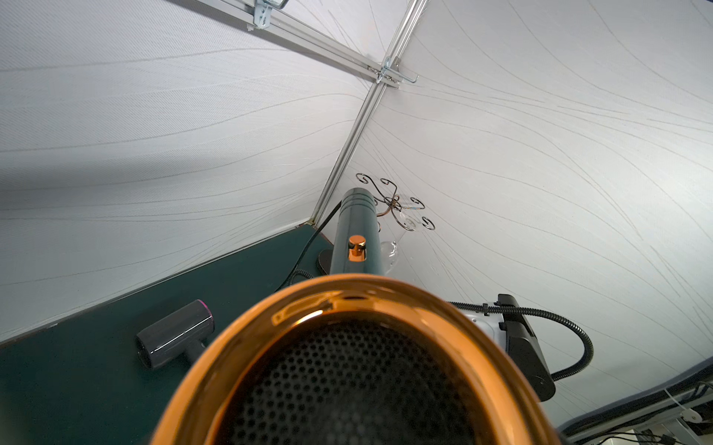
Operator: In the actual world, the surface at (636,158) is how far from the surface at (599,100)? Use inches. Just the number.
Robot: 5.5
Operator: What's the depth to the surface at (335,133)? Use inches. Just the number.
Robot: 31.2
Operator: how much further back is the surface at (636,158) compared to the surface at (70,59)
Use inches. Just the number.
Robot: 10.4
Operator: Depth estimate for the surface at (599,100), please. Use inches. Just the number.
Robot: 21.6
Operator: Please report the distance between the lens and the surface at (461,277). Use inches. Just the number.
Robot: 31.1
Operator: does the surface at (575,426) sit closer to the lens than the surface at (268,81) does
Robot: No
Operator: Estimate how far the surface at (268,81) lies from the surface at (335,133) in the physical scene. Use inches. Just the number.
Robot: 12.8
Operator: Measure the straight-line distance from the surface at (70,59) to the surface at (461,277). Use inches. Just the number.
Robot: 35.5
